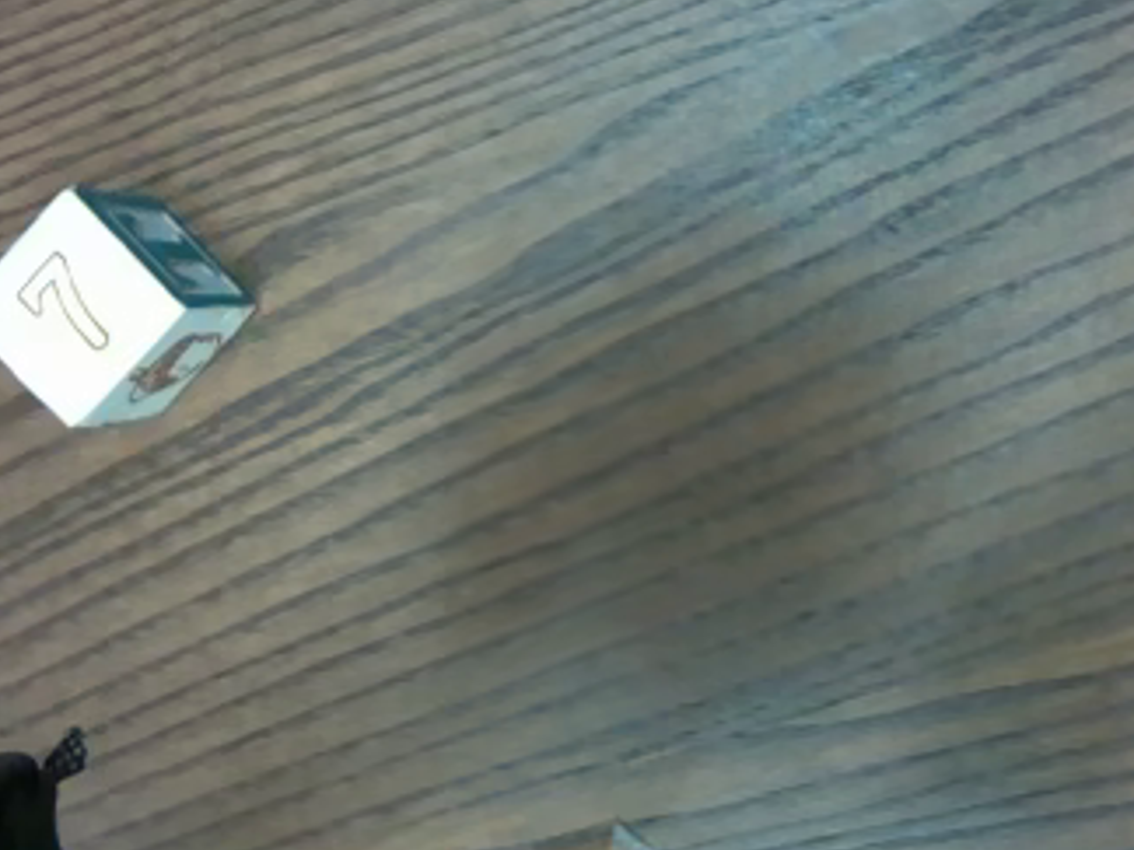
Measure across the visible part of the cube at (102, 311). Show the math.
Actual size: about 3.9 cm
Edge pixels: (27, 387), (185, 229)
Size in the image = sqrt((185 - 27)^2 + (387 - 229)^2) = 223 px
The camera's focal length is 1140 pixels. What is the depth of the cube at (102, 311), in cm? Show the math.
Distance = focal length * actual size / size in the image = 1140 * 3.9 / 223 = 19.9 cm
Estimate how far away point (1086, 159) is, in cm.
20.1
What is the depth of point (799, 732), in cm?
21.6
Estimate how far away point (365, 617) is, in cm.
22.2
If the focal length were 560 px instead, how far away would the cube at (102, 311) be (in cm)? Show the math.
Distance = focal length * actual size / size in the image = 560 * 3.9 / 223 = 9.8 cm
